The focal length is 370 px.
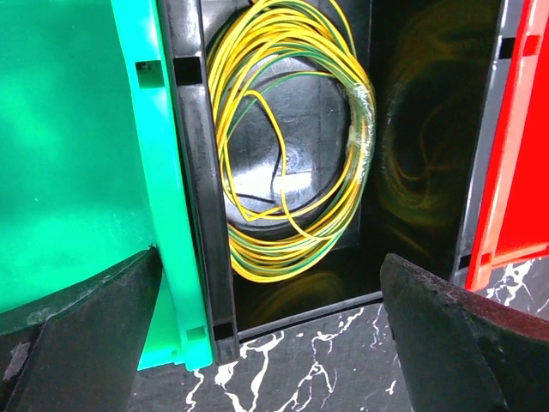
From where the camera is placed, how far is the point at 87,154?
16.9 cm

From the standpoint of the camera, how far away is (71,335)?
83 millimetres

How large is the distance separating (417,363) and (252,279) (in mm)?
98

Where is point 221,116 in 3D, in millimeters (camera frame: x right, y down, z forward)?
(-24, -41, 170)

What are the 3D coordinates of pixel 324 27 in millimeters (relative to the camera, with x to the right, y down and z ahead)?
(24, -85, 176)

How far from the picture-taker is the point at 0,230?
0.558 feet

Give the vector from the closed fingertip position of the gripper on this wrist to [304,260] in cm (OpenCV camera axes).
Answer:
(1.9, 1.1, 5.4)

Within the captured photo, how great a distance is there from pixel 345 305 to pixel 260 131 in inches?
4.11

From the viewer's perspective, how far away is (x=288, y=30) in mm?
167

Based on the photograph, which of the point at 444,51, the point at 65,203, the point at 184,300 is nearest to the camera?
the point at 184,300

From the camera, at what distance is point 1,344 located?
61 millimetres

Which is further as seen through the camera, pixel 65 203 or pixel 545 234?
pixel 545 234

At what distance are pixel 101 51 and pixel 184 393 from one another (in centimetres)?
21.3

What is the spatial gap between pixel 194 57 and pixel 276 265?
0.398 ft

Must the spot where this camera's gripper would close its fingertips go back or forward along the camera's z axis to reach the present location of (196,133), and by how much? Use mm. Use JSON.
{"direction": "back", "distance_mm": 37}

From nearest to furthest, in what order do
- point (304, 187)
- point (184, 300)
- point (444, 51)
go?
point (184, 300), point (444, 51), point (304, 187)

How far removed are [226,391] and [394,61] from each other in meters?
0.235

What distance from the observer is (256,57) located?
164 mm

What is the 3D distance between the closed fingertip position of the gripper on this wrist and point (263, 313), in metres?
0.058

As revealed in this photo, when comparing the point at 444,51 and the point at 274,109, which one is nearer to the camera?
the point at 444,51

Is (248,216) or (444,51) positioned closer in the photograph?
(444,51)

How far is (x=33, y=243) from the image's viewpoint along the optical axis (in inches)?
6.97

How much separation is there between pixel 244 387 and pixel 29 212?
182mm

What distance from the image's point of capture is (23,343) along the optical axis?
6.7 centimetres

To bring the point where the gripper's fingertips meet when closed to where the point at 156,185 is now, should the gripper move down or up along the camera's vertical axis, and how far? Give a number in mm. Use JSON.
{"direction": "up", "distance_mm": 25}

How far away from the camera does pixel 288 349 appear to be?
0.863 feet

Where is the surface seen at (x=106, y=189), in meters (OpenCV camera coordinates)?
(-0.081, -0.008, 0.177)
